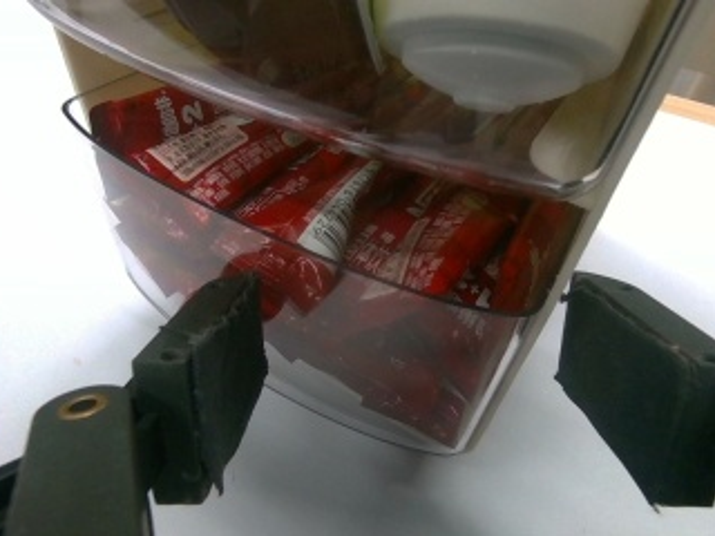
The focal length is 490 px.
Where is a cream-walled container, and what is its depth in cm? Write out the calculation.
Location: (508, 52)
Endpoints: (394, 55), (624, 55)
Size in the image = 624 − 394 = 230 px
True size ≈ 3.1 cm
Depth = focal length × true size ÷ size in the image = 490 × 3.1 ÷ 230 = 6.6 cm
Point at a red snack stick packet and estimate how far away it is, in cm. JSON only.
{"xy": [220, 161], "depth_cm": 13.1}
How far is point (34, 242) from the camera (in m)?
0.195
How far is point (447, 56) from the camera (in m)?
0.066
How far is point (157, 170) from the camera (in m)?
0.100
